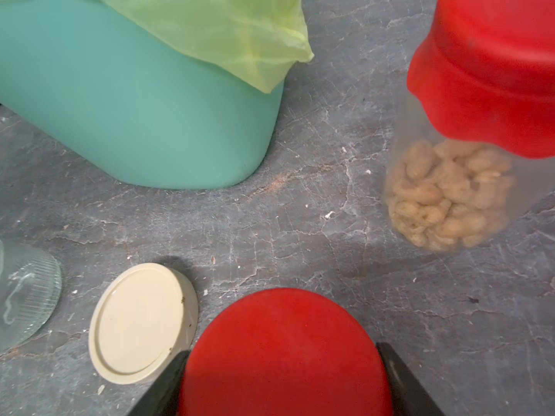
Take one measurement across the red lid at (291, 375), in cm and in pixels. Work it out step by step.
Physical size ≈ 6.0 cm
Edge pixels: (184, 375), (386, 375)
Size in pixels = 386 - 184 = 202 px
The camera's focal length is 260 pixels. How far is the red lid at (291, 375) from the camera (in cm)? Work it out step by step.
Distance = focal length · physical size / size in pixels = 260 · 6.0 / 202 = 7.7 cm
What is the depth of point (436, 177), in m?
0.135
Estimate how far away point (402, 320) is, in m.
0.166
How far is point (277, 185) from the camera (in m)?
0.229
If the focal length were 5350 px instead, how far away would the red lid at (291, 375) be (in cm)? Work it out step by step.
Distance = focal length · physical size / size in pixels = 5350 · 6.0 / 202 = 158.9 cm
